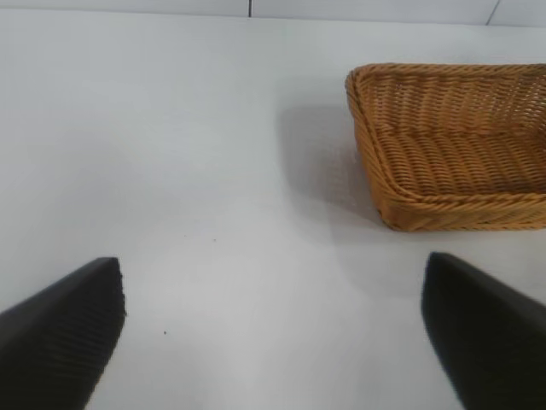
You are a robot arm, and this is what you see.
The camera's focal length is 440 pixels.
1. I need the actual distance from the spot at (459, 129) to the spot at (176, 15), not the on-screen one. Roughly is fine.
424 millimeters
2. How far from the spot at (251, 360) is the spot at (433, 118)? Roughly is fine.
338 millimeters
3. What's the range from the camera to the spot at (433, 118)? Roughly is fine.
512 millimeters
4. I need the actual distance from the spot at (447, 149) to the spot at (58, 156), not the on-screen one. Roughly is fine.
426 millimeters
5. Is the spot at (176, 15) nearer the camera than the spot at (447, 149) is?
no
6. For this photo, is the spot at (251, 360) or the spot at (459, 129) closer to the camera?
the spot at (251, 360)
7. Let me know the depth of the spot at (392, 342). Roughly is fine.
374 millimeters
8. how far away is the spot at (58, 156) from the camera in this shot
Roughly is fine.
466 millimeters
